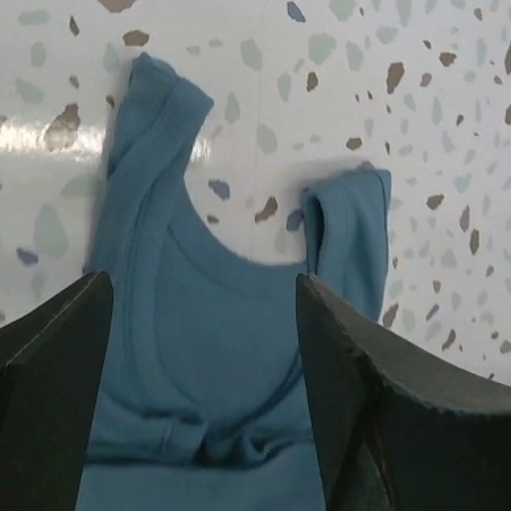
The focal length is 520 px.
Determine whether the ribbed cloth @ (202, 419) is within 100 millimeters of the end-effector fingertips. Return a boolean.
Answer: False
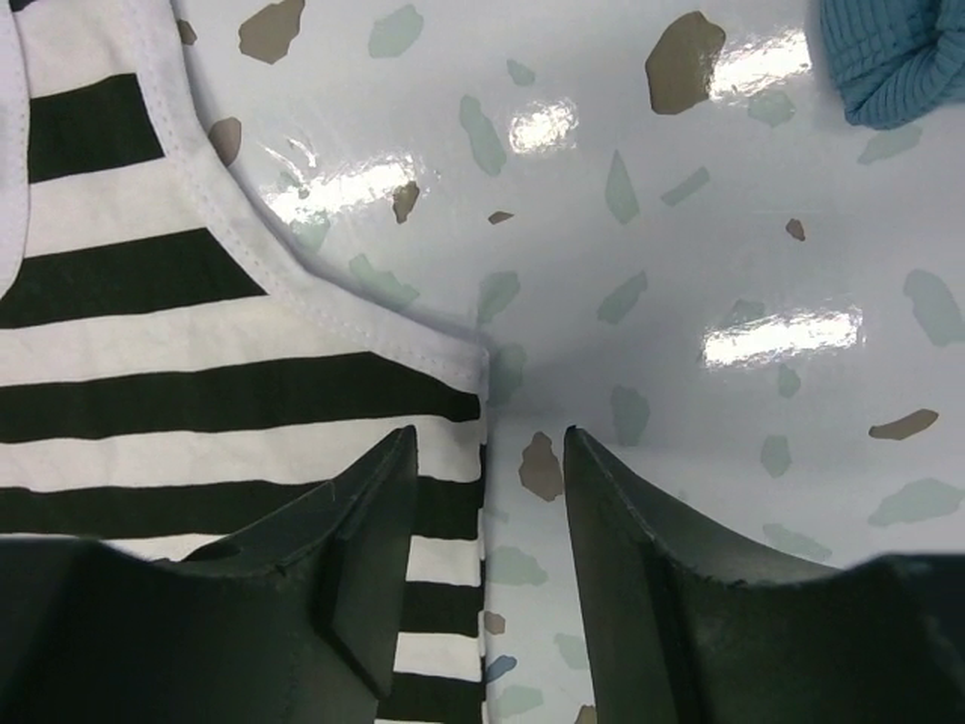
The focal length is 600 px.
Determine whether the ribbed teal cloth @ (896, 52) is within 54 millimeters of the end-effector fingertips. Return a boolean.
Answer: False
